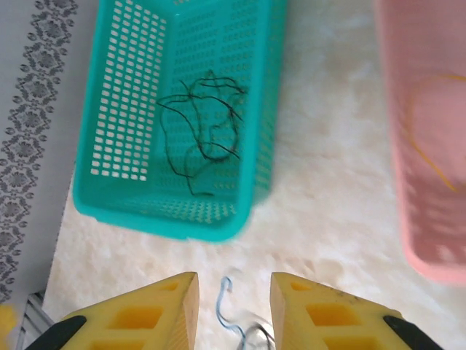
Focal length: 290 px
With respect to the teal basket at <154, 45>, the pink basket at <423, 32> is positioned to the right in the frame.
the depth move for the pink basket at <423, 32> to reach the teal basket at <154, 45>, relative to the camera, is farther
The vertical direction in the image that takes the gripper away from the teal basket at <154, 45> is down.
